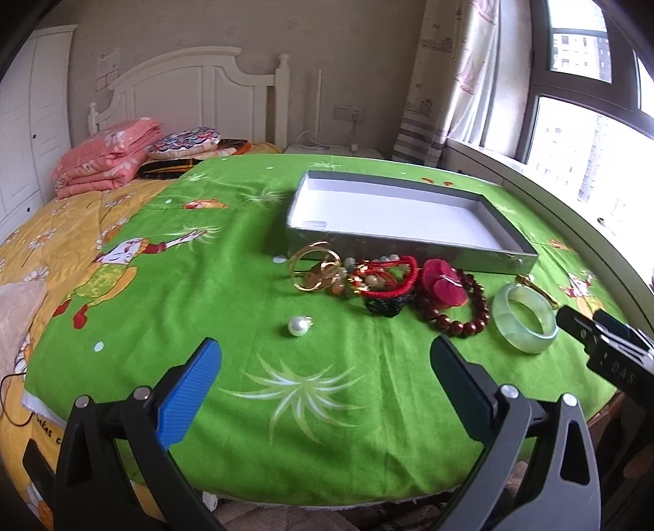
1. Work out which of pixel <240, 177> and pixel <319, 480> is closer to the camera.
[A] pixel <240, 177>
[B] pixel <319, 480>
B
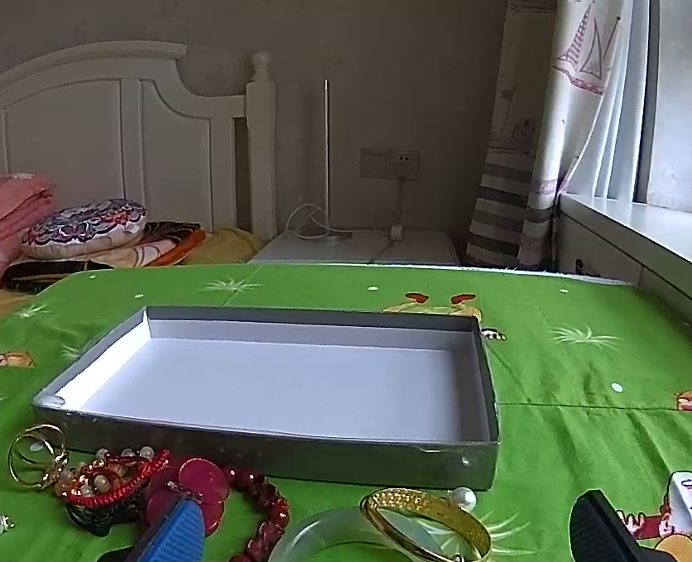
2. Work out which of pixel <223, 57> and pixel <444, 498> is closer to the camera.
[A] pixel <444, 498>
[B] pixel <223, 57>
A
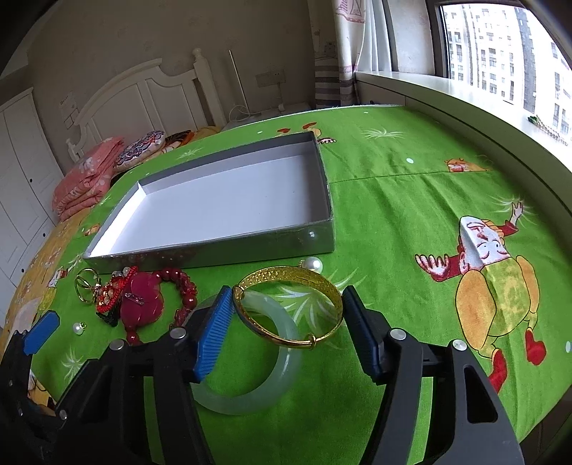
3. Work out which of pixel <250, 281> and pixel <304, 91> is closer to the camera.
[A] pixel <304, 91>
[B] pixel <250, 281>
B
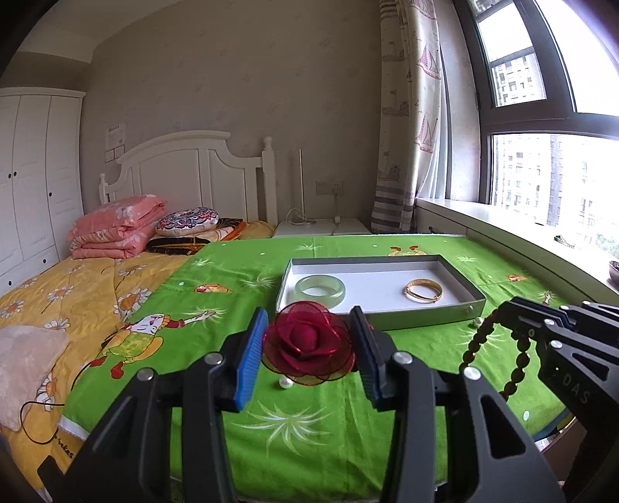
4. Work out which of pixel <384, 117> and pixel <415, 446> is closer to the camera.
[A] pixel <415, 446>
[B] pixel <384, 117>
A
